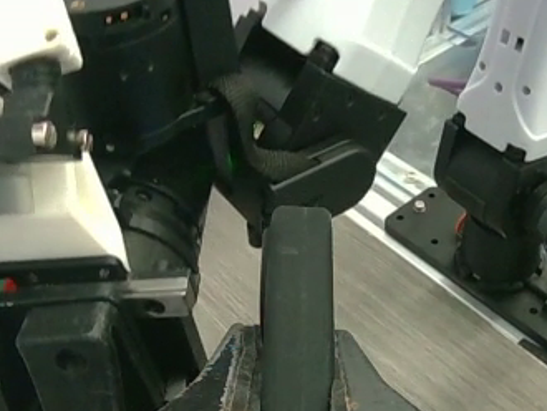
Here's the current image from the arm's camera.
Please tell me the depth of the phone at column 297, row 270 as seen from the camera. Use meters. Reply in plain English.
Seen from the camera, the phone at column 297, row 270 lies at a depth of 0.122 m.
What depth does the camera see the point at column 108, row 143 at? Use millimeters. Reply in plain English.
The point at column 108, row 143 sits 225 mm from the camera.
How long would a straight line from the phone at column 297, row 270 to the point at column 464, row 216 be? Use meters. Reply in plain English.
The segment joining the phone at column 297, row 270 and the point at column 464, row 216 has a length of 0.457 m.
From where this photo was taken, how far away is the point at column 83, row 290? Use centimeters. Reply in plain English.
Seen from the camera, the point at column 83, row 290 lies at a depth of 17.2 cm.
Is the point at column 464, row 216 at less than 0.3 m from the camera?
Nope
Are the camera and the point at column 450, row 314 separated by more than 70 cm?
Nope
